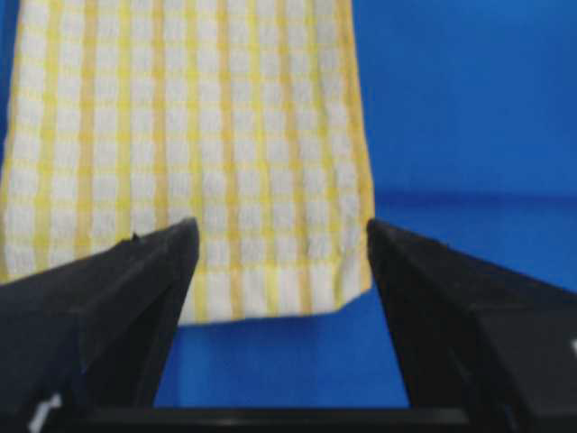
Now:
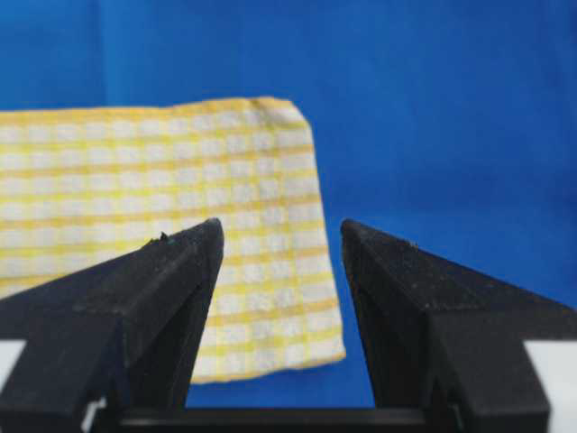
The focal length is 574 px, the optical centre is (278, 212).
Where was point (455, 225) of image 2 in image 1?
out of view
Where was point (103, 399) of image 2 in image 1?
on the gripper
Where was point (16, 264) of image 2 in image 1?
out of view
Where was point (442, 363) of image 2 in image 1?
on the gripper
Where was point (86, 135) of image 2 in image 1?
out of view
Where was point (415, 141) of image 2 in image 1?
out of view
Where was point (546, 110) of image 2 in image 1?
out of view
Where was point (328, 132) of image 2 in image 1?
out of view
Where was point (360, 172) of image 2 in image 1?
out of view
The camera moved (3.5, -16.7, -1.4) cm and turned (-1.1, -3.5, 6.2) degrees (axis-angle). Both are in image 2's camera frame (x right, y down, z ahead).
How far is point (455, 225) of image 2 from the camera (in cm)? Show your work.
Same point in image 1: out of view, so can't triangulate
Depth ~ 29.9 cm
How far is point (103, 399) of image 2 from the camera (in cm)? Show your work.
Same point in image 1: it moves with the camera, so can't triangulate
Depth ~ 8.7 cm
